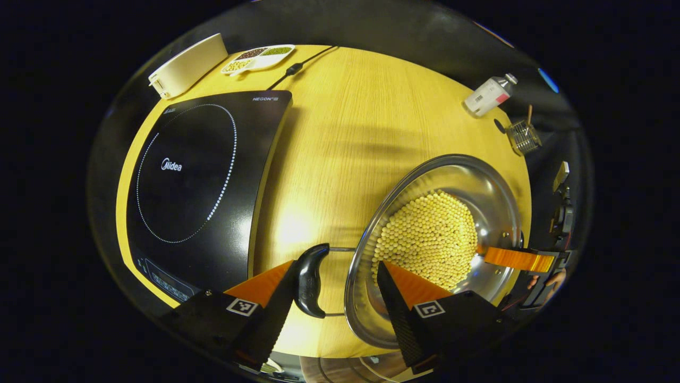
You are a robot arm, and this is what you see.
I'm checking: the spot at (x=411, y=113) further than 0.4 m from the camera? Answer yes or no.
No
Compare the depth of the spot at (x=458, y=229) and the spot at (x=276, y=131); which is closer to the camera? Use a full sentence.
Between the spot at (x=458, y=229) and the spot at (x=276, y=131), the one more in the foreground is the spot at (x=276, y=131).
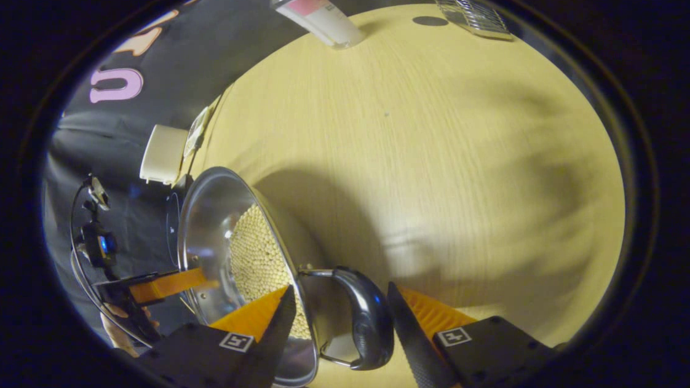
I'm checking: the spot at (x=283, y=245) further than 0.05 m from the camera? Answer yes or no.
Yes
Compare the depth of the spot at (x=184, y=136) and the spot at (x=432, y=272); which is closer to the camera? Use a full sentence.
Between the spot at (x=184, y=136) and the spot at (x=432, y=272), the one more in the foreground is the spot at (x=432, y=272).
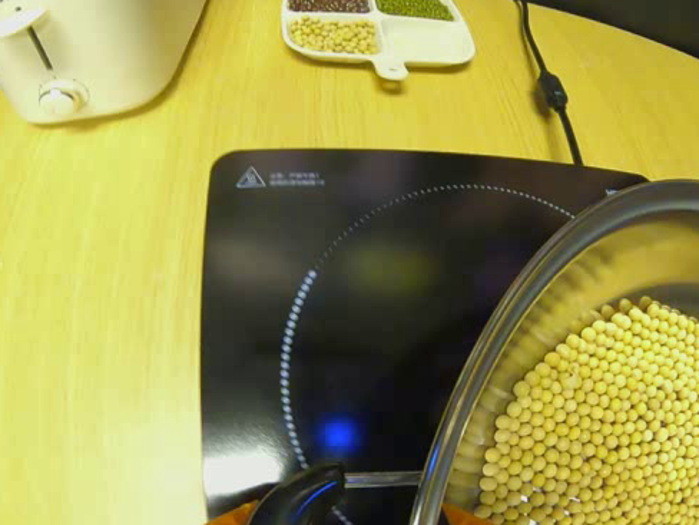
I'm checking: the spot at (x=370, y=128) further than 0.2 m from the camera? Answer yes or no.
Yes
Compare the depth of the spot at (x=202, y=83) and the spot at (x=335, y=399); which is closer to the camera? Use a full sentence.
Between the spot at (x=202, y=83) and the spot at (x=335, y=399), the one more in the foreground is the spot at (x=335, y=399).
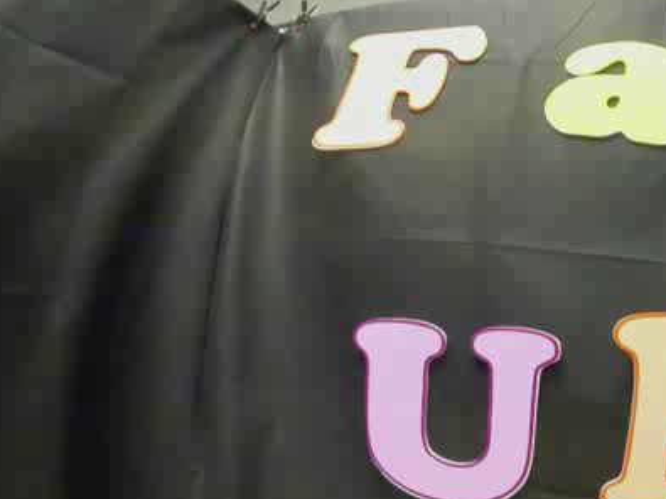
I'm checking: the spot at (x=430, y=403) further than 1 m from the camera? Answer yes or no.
No
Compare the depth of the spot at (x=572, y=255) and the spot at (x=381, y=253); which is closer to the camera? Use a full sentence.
Between the spot at (x=572, y=255) and the spot at (x=381, y=253), the one more in the foreground is the spot at (x=572, y=255).
